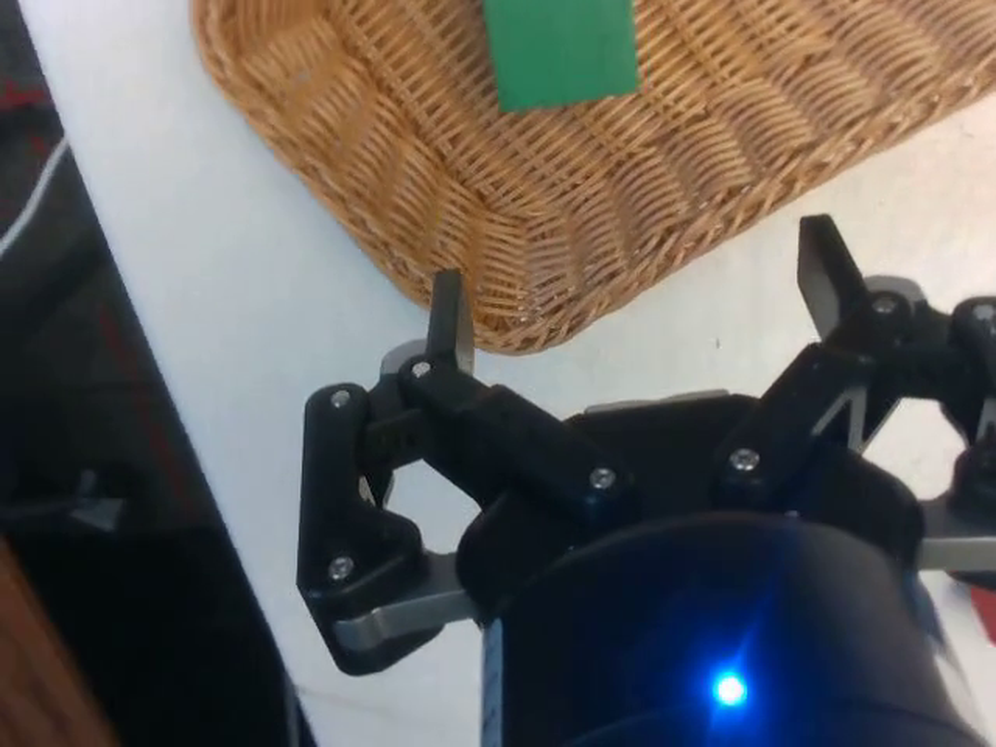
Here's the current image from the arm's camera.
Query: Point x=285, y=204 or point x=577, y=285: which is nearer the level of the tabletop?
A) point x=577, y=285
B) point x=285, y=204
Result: B
